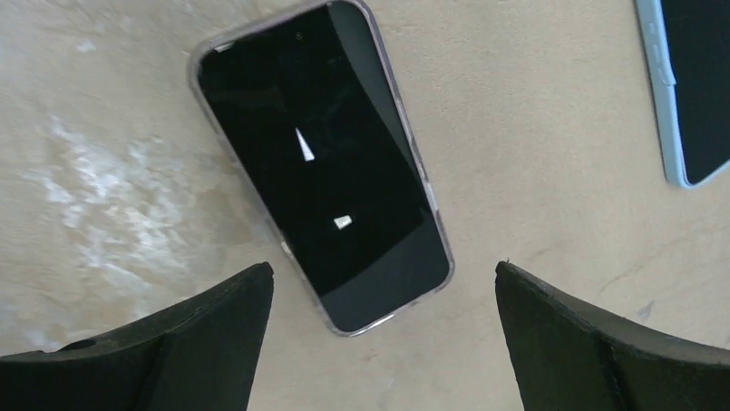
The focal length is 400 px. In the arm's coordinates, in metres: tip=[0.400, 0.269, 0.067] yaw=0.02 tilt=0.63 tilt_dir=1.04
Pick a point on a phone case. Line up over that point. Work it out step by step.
Phone case: pixel (217, 43)
Spot straight below the gripper: (348, 252)
Offset right in the picture ≈ -0.049 m
Offset up in the picture ≈ 0.090 m
Picture right, in the arm's axes = (cos(yaw), sin(yaw)) = (cos(0.02), sin(0.02)) = (1.000, 0.020)
Picture up, in the arm's axes = (-sin(yaw), cos(yaw)) = (-0.020, 1.000)
Move = offset right * picture right + offset up * picture up = -0.049 * (1.000, 0.020) + 0.090 * (-0.020, 1.000) = (-0.051, 0.089) m
New position = tip + move = (0.400, 0.269) + (-0.051, 0.089) = (0.349, 0.358) m
Length of the move = sqrt((-0.051)^2 + 0.089^2) = 0.103 m
Lined up before the move (within 0.02 m)? 0.103 >= 0.02, so no
